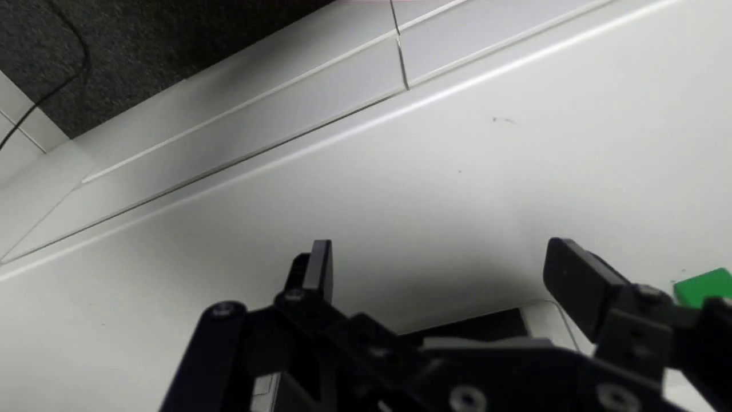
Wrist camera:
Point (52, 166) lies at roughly 98.7 cm from the camera.
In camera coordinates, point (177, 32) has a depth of 114.9 cm.
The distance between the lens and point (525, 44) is 31.3 cm.
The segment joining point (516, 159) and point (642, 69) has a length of 11.0 cm.
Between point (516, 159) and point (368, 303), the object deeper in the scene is point (368, 303).
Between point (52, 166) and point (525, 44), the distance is 112.9 cm.
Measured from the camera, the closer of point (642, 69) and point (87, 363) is point (642, 69).
